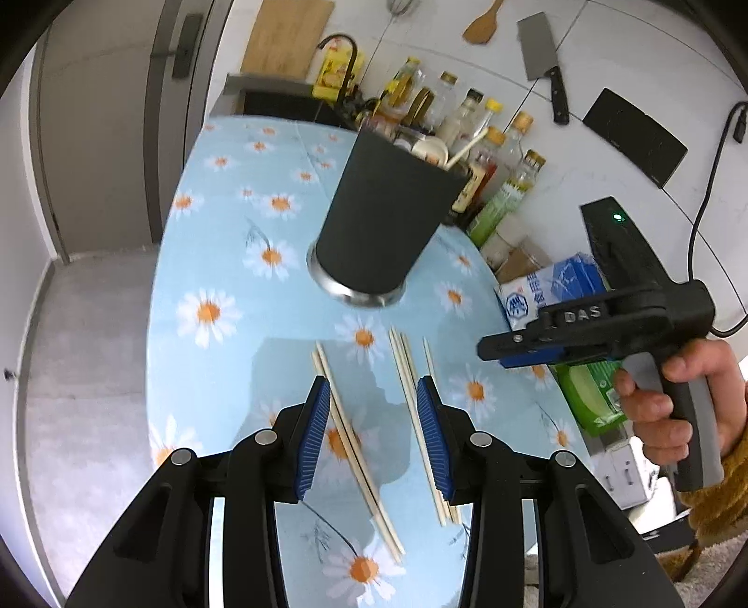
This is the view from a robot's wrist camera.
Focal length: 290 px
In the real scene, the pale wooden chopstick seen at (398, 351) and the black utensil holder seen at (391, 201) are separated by 14.3 cm, point to point.
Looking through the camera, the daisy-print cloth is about 24.1 cm away.
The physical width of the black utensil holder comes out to 9.7 cm.
